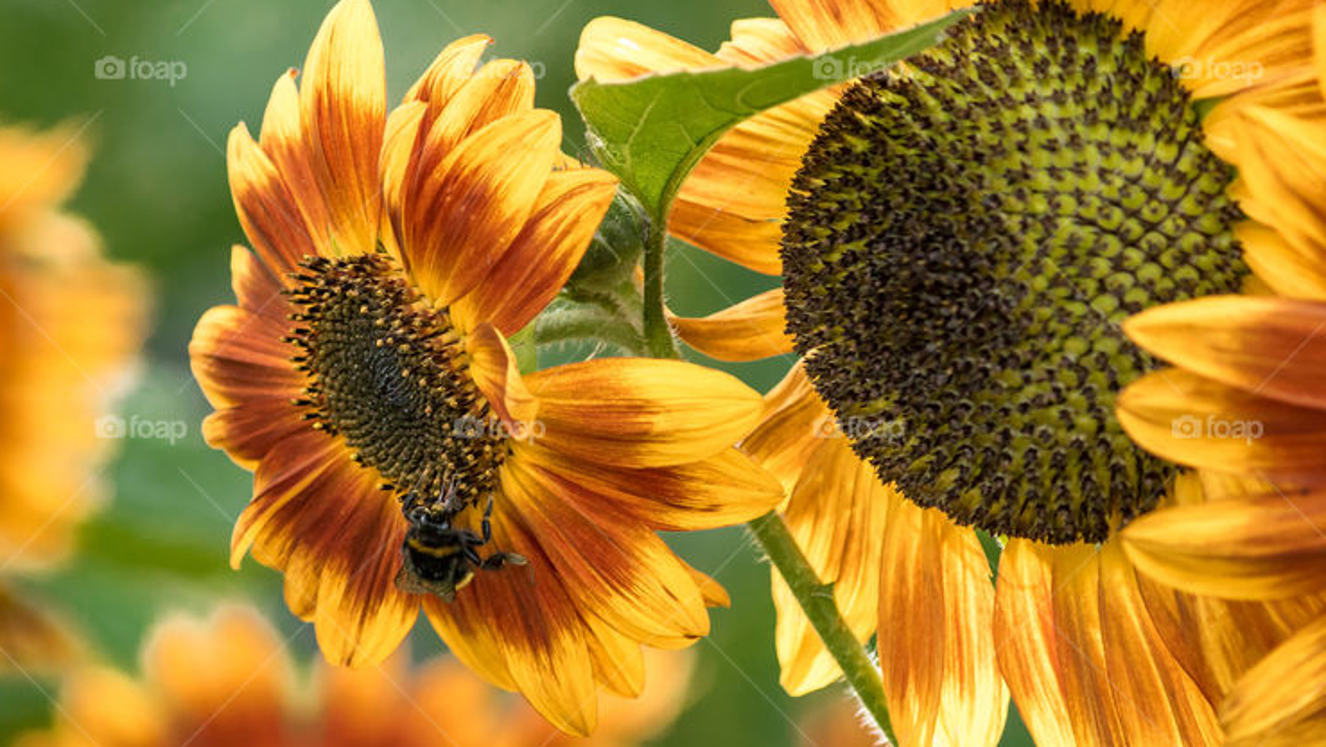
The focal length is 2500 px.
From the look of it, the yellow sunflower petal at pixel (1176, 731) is 45.4 cm from the camera.
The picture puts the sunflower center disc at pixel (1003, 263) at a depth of 44.0 cm.
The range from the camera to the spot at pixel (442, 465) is 49.0 cm.
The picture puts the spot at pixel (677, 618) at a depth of 45.5 cm.
